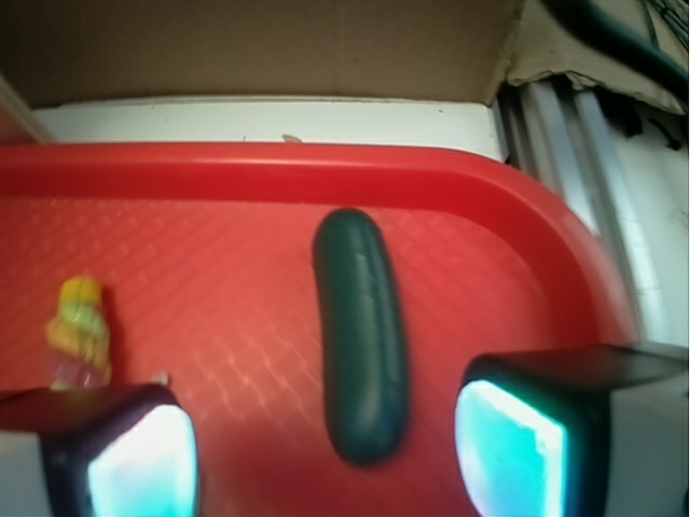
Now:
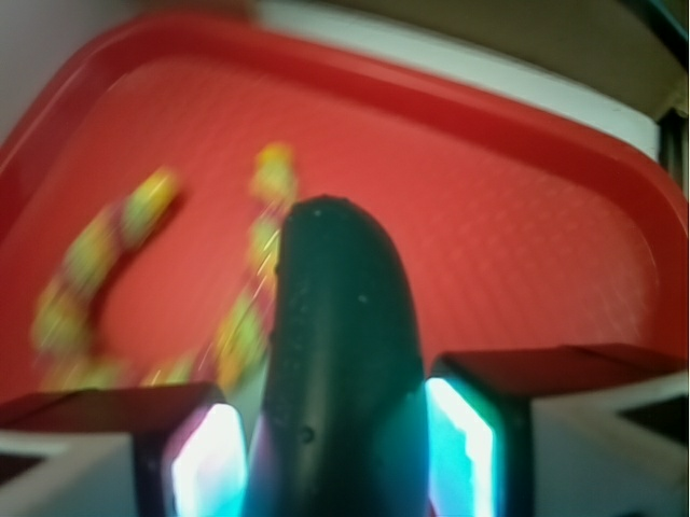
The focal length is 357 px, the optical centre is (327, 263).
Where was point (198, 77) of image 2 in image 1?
out of view
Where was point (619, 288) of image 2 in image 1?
[494, 307]
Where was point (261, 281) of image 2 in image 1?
hidden
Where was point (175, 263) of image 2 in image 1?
out of view
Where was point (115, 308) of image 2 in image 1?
out of view
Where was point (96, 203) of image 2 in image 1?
out of view
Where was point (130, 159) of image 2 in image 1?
out of view
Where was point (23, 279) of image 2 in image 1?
out of view
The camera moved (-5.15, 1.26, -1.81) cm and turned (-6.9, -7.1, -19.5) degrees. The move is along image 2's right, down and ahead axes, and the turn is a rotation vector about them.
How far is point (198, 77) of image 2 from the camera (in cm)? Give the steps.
In image 1: out of view, so can't triangulate
Estimated depth ~ 17.2 cm
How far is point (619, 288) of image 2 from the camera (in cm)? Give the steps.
In image 1: (494, 307)
Lens distortion: too large to triangulate
Estimated depth ~ 13.8 cm
